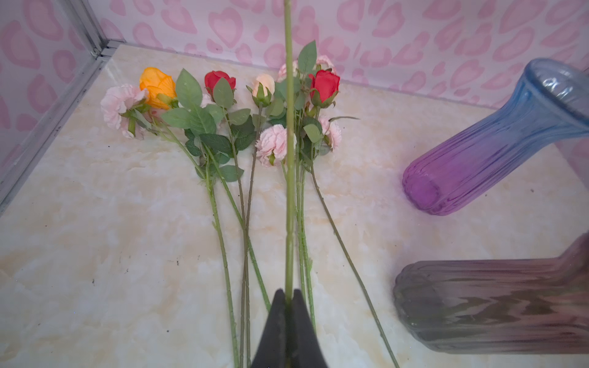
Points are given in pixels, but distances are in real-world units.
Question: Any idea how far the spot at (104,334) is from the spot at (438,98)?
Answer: The real-world distance between the spot at (104,334) and the spot at (438,98) is approximately 83 centimeters.

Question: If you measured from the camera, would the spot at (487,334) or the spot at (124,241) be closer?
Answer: Between the spot at (487,334) and the spot at (124,241), the one closer to the camera is the spot at (487,334).

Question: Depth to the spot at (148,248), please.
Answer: Relative to the camera, the spot at (148,248) sits at a depth of 28 centimeters.

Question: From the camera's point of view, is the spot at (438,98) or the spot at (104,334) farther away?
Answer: Ranking the spot at (104,334) and the spot at (438,98) by depth, the farther comes out as the spot at (438,98).

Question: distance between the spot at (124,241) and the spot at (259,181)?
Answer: The estimated distance from the spot at (259,181) to the spot at (124,241) is 20 centimeters.

